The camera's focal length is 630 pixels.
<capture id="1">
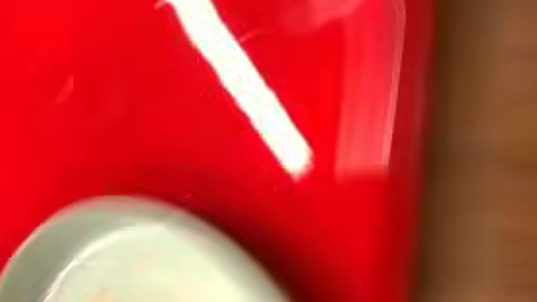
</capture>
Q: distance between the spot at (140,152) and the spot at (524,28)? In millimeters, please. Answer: About 152 mm.
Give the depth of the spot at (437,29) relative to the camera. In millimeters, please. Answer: About 194 mm.
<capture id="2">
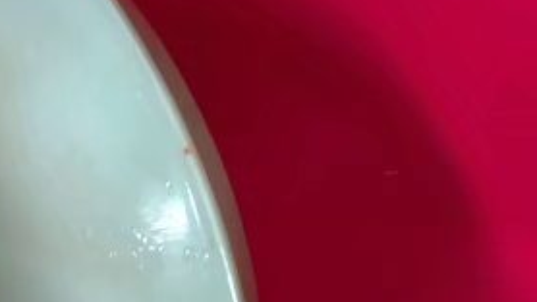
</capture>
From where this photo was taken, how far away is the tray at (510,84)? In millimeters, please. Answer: About 132 mm.
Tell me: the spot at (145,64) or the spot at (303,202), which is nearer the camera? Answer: The spot at (145,64).
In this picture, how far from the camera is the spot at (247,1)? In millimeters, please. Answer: About 141 mm.
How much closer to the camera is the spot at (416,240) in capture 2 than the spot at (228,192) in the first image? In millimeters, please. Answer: 95 mm.
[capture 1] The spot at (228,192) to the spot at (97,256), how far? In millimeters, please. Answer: About 72 mm.
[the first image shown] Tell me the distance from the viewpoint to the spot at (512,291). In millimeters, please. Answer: About 185 mm.
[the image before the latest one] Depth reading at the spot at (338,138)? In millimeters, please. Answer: About 210 mm.
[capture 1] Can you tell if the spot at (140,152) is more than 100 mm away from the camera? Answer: Yes.
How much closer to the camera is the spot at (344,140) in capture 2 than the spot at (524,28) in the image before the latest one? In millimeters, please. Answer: 41 mm.
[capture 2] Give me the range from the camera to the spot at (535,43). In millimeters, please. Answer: About 130 mm.
